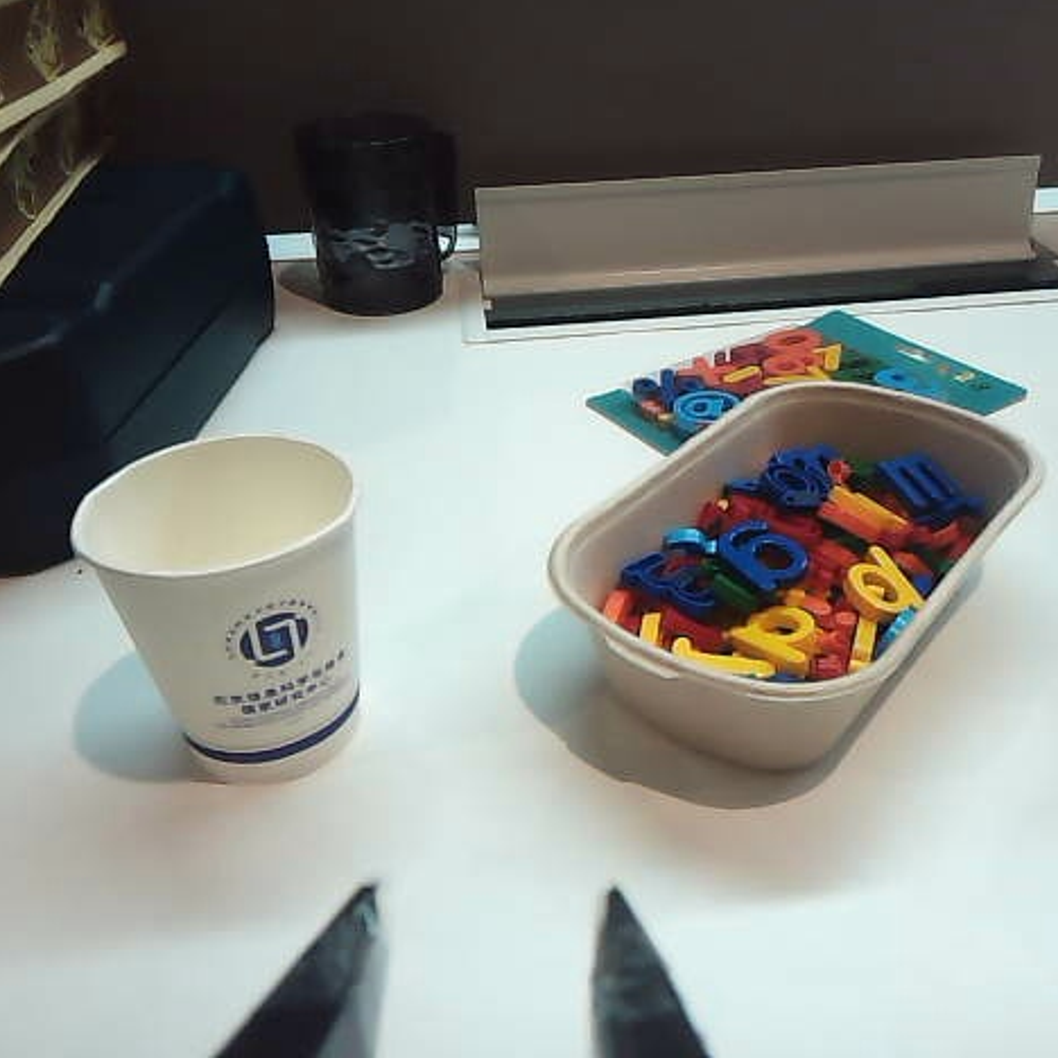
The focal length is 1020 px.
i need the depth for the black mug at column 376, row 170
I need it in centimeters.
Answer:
Approximately 57.6 centimeters.
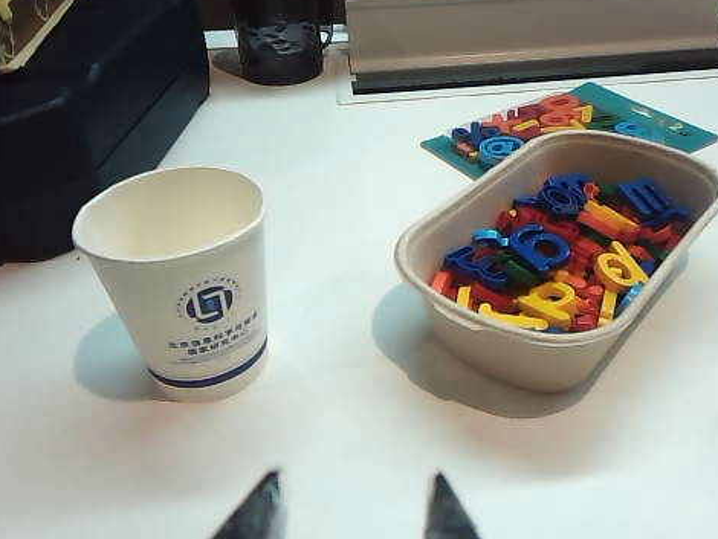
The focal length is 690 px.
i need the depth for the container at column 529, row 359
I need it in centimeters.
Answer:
Approximately 28.4 centimeters.
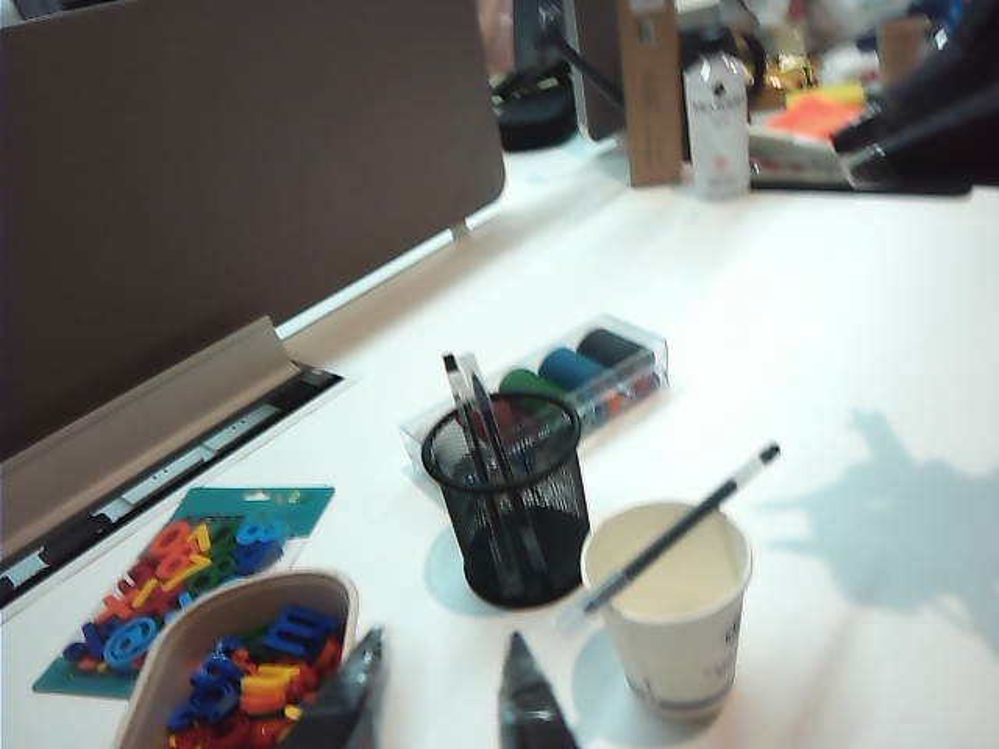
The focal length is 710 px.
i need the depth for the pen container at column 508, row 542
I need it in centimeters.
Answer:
Approximately 39.3 centimeters.
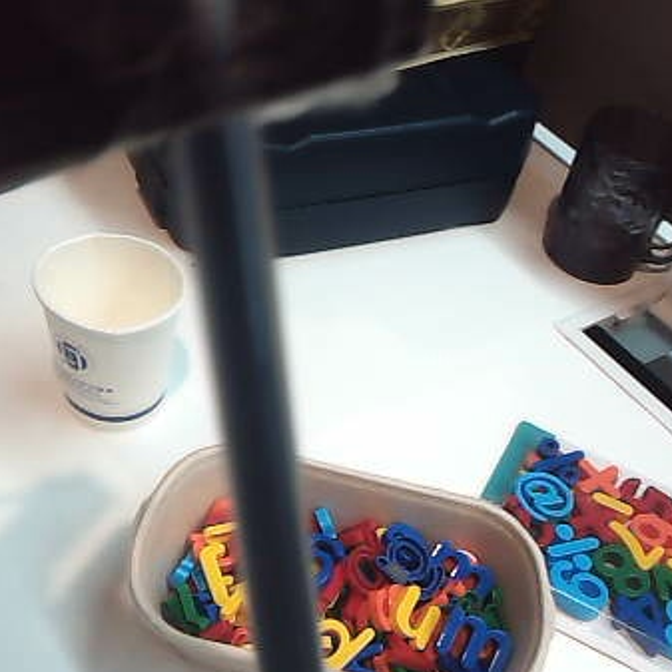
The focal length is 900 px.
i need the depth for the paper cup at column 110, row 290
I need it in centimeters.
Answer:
Approximately 48.6 centimeters.
